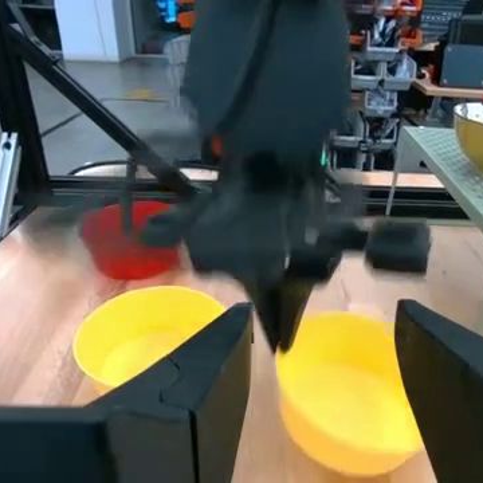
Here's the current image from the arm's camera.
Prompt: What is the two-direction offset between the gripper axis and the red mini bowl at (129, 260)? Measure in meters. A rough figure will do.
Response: Left 0.17 meters, down 0.13 meters.

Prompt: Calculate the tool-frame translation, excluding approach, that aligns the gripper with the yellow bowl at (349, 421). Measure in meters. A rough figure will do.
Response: Right 0.04 meters, down 0.19 meters.

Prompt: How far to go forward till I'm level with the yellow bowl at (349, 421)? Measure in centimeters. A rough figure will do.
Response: ~16 centimeters.

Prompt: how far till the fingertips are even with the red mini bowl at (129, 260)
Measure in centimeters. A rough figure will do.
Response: ~33 centimeters.

